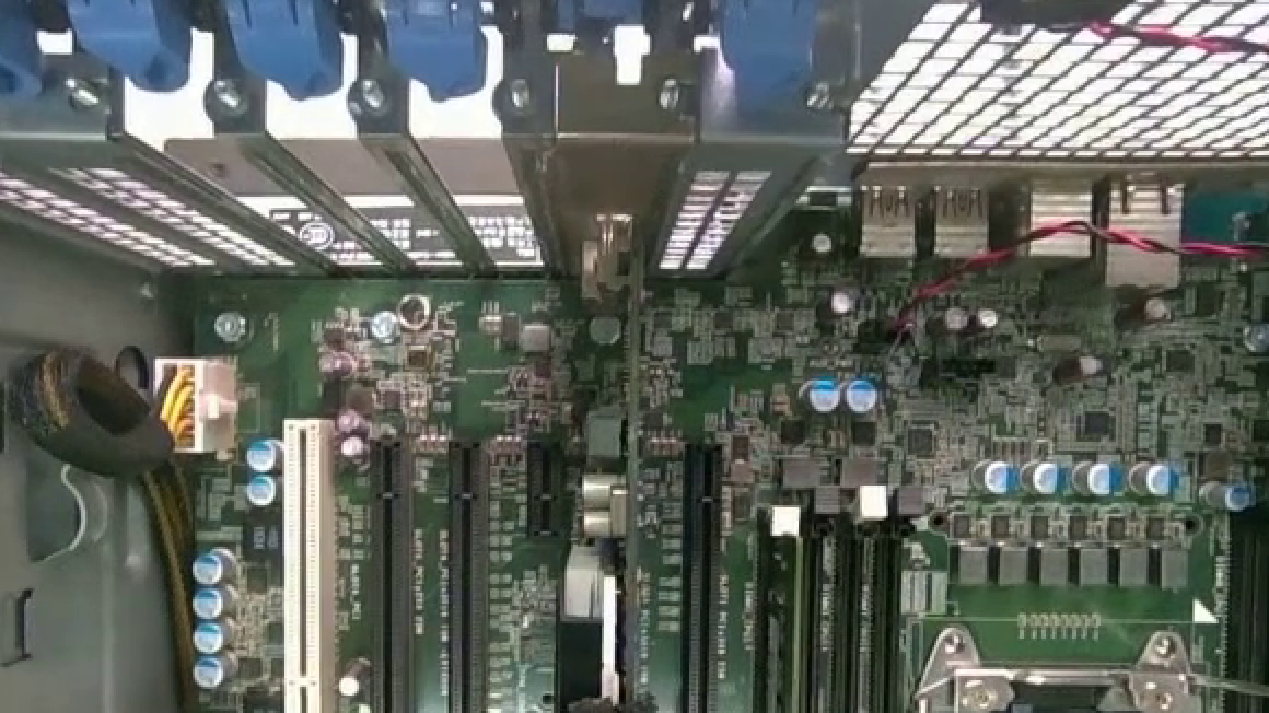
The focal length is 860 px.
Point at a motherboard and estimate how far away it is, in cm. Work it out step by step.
Position in the image: (895, 558)
Opposite edges: (198, 580), (1228, 596)
Apparent size = sqrt((1228 - 198)^2 + (596 - 580)^2) = 1030 px
Real size ≈ 27.1 cm
Distance from the camera = focal length * real size / apparent size = 860 * 27.1 / 1030 = 22.6 cm
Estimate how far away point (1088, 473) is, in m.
0.219
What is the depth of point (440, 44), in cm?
10.9
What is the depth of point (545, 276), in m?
0.228
